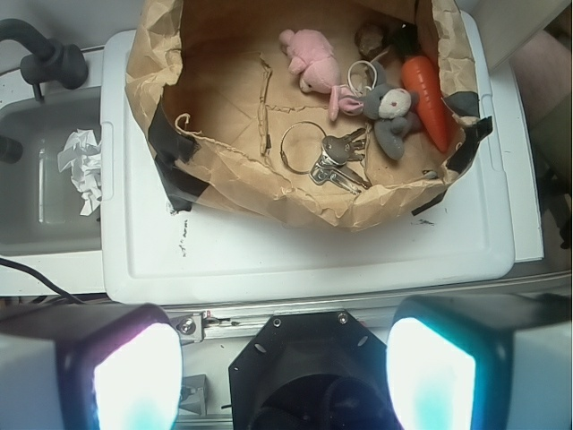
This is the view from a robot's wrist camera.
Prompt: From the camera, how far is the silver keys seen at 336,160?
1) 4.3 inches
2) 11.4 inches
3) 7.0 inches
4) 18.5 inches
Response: 2

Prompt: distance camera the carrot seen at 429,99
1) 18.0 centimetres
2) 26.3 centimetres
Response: 2

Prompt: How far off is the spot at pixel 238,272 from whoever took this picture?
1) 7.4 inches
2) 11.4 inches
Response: 2

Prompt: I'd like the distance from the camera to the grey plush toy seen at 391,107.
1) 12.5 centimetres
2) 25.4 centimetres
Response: 2

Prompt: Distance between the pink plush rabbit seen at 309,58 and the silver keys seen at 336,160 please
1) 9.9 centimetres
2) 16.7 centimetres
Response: 1

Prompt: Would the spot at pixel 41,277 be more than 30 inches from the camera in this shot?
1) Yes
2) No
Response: 2

